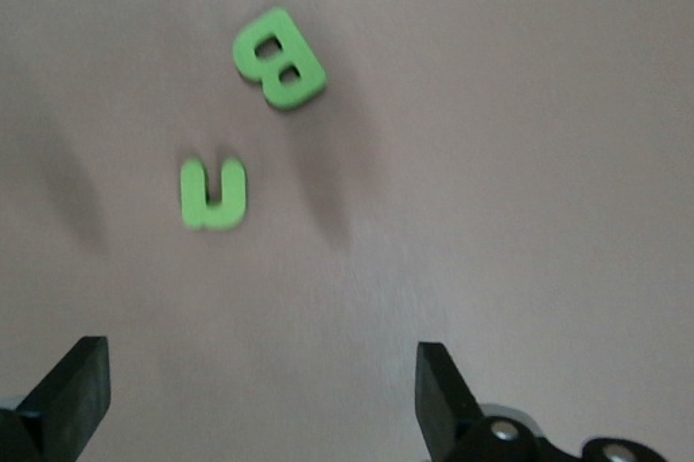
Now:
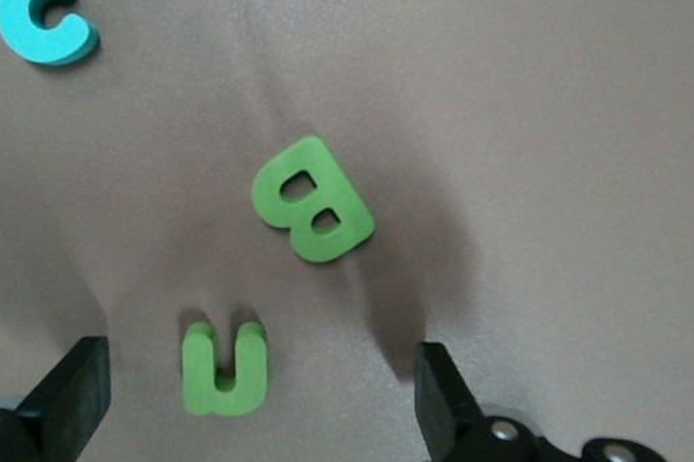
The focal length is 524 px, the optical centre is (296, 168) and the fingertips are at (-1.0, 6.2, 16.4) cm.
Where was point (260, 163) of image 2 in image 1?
[239, 31]
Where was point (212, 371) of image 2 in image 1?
[203, 193]
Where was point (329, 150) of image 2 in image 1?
[292, 19]
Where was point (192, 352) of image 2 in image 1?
[187, 177]
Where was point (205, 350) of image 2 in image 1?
[197, 177]
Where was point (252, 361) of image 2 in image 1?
[234, 186]
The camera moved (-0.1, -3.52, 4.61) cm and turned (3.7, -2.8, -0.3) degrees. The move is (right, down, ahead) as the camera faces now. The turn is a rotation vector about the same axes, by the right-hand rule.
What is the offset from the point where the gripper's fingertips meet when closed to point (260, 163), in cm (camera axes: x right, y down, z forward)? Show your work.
In image 1: (239, 31)
Lens distortion: small
Without the rotation = (239, 31) rotated by (-3.7, 2.8, 0.3) degrees = (266, 67)
Disparity in y = 67 − 163 = -96 px
Pixels from centre = 67 − 168 = -101 px
Depth = (focal length × move down − pixels from centre × move ahead) / disparity = (524 × (-3.52) − (-101) × 4.61) / (-96) = (-1844.48 − (-465.61)) / (-96) = -1378.87 / (-96) = 14.4 cm
Right of the camera = (x − centre x) × depth / focal length = (260 − 296) × 14.4 / 524 = -1.0 cm
Down from the camera = (y − centre y) × depth / focal length = (163 − 168) × 14.4 / 524 = -0.1 cm
Offset = (right, down, depth) − fingertips = (-1.0, -0.1, 14.4) − (-1.0, 6.2, 16.4) = (0.0, -6.3, -2.0) cm
Between the fingers? no
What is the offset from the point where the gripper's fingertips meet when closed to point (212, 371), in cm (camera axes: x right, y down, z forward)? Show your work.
In image 1: (203, 193)
Lens distortion: small
Without the rotation = (203, 193) rotated by (-3.7, 2.8, 0.3) degrees = (229, 226)
Disparity in y = 226 − 371 = -145 px
Pixels from centre = 226 − 168 = 58 px
Depth = (focal length × move down − pixels from centre × move ahead) / disparity = (524 × (-3.52) − 58 × 4.61) / (-145) = (-1844.48 − 267.38) / (-145) = -2111.86 / (-145) = 14.6 cm
Right of the camera = (x − centre x) × depth / focal length = (212 − 296) × 14.6 / 524 = -2.3 cm
Down from the camera = (y − centre y) × depth / focal length = (371 − 168) × 14.6 / 524 = 5.7 cm
Offset = (right, down, depth) − fingertips = (-2.3, 5.7, 14.6) − (-1.0, 6.2, 16.4) = (-1.3, -0.5, -1.8) cm
Between the fingers? yes
